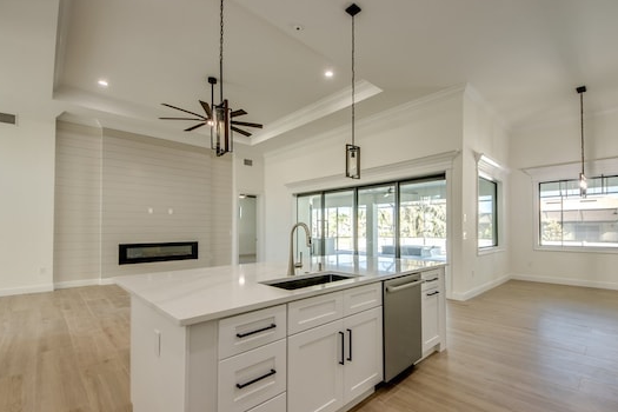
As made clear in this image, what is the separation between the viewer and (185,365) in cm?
115

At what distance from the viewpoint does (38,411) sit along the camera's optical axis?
77.9 inches

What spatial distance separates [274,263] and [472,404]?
6.35 ft

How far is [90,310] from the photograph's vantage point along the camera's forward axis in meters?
4.40

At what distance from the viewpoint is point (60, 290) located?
19.0 feet

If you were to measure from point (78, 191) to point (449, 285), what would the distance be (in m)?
7.34

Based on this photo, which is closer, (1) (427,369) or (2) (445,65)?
(1) (427,369)

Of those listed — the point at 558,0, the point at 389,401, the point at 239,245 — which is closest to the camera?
the point at 389,401

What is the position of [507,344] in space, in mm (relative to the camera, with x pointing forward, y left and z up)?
(2848, -2058, -1431)

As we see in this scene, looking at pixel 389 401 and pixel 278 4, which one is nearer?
pixel 389 401

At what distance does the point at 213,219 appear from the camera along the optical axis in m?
7.91

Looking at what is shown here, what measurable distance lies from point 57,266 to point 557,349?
803cm

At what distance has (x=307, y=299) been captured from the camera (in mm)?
1595

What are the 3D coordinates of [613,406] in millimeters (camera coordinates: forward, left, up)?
(1813, -2072, -1364)

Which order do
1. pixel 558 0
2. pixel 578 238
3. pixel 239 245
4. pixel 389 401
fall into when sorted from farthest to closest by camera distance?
pixel 239 245, pixel 578 238, pixel 558 0, pixel 389 401

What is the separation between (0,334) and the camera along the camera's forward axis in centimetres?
341

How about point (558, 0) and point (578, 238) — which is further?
point (578, 238)

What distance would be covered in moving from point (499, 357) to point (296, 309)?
2284mm

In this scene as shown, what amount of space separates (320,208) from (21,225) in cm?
582

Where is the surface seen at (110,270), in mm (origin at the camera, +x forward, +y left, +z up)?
(6430, 4208, -1393)

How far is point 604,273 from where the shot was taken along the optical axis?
5.21m

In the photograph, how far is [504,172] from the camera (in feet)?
20.4

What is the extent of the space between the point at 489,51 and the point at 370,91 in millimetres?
1750
